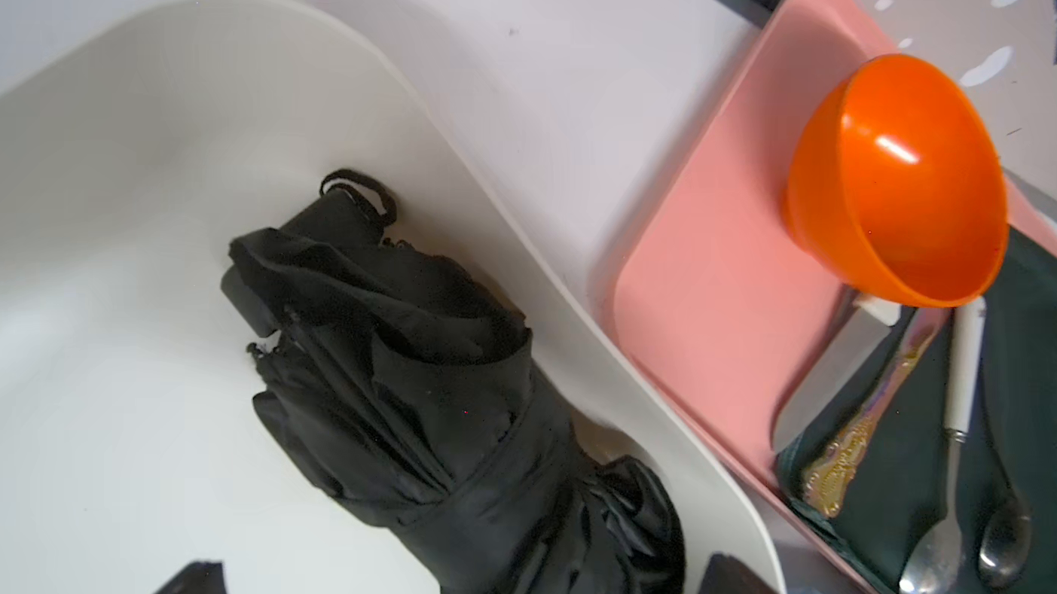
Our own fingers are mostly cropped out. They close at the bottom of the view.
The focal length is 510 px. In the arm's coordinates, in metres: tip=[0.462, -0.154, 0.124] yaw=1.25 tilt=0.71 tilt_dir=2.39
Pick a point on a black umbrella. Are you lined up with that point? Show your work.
Black umbrella: pixel (410, 408)
Spot straight below the gripper: (401, 513)
Gap right in the picture ≈ 0.000 m
Gap up in the picture ≈ 0.028 m
Picture right, in the arm's axes = (cos(yaw), sin(yaw)) = (cos(1.25), sin(1.25)) = (0.315, 0.949)
Picture up, in the arm's axes = (-sin(yaw), cos(yaw)) = (-0.949, 0.315)
Move = gap right × picture right + gap up × picture up = 0.000 × (0.315, 0.949) + 0.028 × (-0.949, 0.315) = (-0.027, 0.009) m
New position = tip + move = (0.462, -0.154) + (-0.027, 0.009) = (0.435, -0.145) m
Distance to move = √((-0.027)² + 0.009²) = 0.028 m
Lined up (within 0.02 m)? 0.028 ≥ 0.02, so no
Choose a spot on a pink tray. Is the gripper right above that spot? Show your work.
Pink tray: pixel (722, 301)
Spot straight below the gripper: (401, 513)
Gap right in the picture ≈ 0.175 m
Gap up in the picture ≈ 0.072 m
Picture right, in the arm's axes = (cos(yaw), sin(yaw)) = (cos(1.25), sin(1.25)) = (0.315, 0.949)
Picture up, in the arm's axes = (-sin(yaw), cos(yaw)) = (-0.949, 0.315)
Move = gap right × picture right + gap up × picture up = 0.175 × (0.315, 0.949) + 0.072 × (-0.949, 0.315) = (-0.013, 0.189) m
New position = tip + move = (0.462, -0.154) + (-0.013, 0.189) = (0.449, 0.035) m
Distance to move = √((-0.013)² + 0.189²) = 0.189 m
Lined up (within 0.02 m)? 0.189 ≥ 0.02, so no
